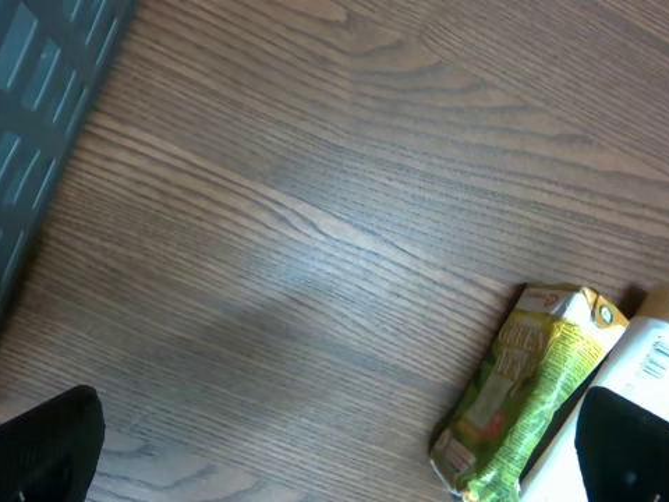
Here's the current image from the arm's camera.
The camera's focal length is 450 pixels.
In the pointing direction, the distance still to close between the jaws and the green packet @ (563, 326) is 5.1 inches.
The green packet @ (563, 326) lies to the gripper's right.
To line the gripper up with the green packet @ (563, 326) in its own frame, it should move 4.9 inches right and 2.8 inches down.
